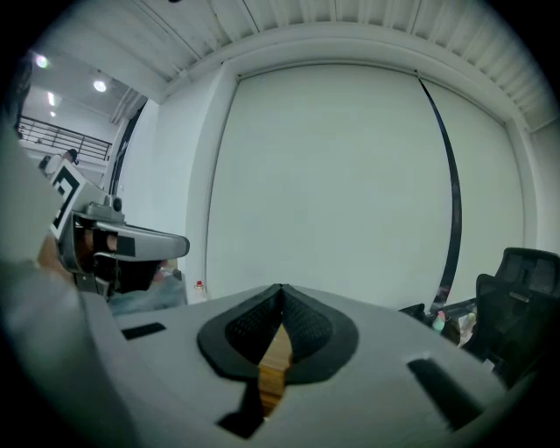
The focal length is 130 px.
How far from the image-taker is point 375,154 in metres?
0.649

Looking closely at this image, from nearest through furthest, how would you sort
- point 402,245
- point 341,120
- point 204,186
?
point 402,245 → point 341,120 → point 204,186

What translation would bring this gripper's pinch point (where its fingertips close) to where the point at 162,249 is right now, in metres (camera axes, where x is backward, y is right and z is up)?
(-0.002, -0.120, 0.020)

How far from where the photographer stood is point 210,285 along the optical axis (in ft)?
2.830

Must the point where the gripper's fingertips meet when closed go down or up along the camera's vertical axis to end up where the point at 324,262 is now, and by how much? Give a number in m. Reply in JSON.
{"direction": "down", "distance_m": 0.193}

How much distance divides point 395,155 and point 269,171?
808 mm

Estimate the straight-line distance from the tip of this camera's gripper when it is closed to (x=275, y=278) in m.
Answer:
0.730

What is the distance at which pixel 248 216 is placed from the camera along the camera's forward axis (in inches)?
32.07

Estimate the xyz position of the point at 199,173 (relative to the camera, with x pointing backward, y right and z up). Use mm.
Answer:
(-791, -570, 312)

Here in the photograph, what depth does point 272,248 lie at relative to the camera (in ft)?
2.541

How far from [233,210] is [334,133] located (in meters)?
0.828

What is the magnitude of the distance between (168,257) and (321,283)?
76.6 cm

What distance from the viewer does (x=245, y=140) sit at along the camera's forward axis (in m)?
0.852

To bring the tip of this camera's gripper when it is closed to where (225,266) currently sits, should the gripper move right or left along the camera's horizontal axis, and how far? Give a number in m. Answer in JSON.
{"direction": "left", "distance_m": 0.386}

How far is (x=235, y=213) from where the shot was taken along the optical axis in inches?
32.97

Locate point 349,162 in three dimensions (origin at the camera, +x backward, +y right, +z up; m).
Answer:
(-0.687, 0.400, 0.334)

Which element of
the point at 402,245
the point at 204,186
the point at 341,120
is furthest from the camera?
the point at 204,186

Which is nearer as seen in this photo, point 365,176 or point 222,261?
point 365,176

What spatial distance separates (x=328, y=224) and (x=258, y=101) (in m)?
1.108

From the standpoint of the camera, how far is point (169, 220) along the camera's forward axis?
2.553 feet

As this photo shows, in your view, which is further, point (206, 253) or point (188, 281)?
point (206, 253)

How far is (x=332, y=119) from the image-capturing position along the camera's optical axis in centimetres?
71.2

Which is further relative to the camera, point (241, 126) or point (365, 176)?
point (241, 126)

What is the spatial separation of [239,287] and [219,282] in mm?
170

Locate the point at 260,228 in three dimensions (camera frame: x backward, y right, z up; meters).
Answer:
(-0.795, -0.132, -0.061)

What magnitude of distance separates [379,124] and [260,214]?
999mm

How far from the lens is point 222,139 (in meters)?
0.904
